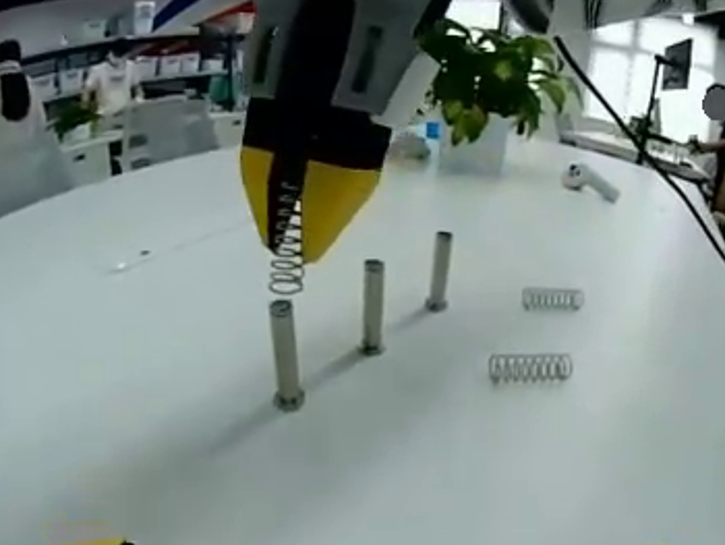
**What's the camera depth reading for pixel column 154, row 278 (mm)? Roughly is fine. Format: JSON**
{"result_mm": 375}

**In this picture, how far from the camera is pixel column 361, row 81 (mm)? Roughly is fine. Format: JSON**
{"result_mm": 150}

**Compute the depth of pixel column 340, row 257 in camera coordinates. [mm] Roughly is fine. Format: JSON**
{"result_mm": 413}

